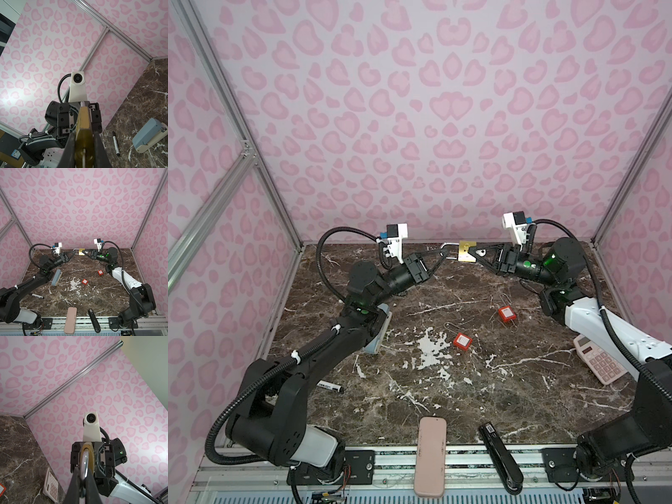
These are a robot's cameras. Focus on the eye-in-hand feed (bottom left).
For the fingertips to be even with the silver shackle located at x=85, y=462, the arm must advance 9 millimetres.
